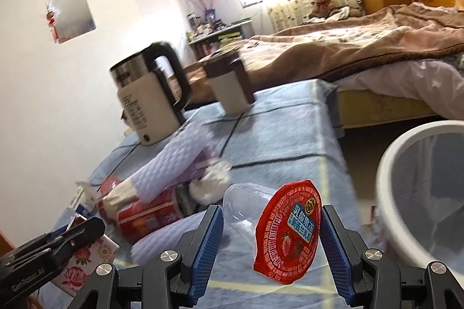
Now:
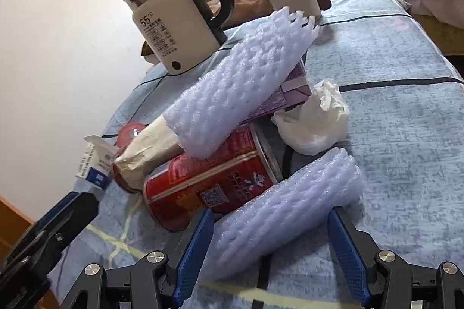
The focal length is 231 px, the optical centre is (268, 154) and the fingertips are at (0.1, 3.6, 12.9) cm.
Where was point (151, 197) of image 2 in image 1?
[121, 220]
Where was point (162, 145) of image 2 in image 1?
[129, 193]
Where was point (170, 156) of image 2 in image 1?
[132, 200]
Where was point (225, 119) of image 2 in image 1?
[158, 184]
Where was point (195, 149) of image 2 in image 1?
[143, 197]
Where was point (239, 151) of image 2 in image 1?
[165, 200]
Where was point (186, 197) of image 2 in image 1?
[139, 222]
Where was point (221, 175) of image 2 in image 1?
[155, 212]
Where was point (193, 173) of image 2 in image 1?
[143, 209]
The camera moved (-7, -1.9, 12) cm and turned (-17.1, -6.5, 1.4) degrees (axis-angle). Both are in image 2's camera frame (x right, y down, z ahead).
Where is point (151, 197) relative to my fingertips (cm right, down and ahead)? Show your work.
In image 1: (121, 220)
Lens distortion: too large to triangulate
Estimated depth ≈ 13.1 cm
Right of the camera ≈ -7.4 cm
Down from the camera ≈ 2.7 cm
From the fingertips = (right, down, depth) − fingertips = (-7.4, 2.7, 13.1) − (0.1, 3.6, 12.9) = (-7.5, -0.9, 0.2) cm
If I closed now, would that point be between the fingertips? no
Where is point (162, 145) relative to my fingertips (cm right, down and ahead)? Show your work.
In image 1: (129, 193)
Lens distortion: too large to triangulate
Estimated depth ≈ 14.3 cm
Right of the camera ≈ -7.1 cm
Down from the camera ≈ -0.6 cm
From the fingertips = (right, down, depth) − fingertips = (-7.1, -0.6, 14.3) − (0.1, 3.6, 12.9) = (-7.2, -4.2, 1.4) cm
If I closed now, would that point be between the fingertips? no
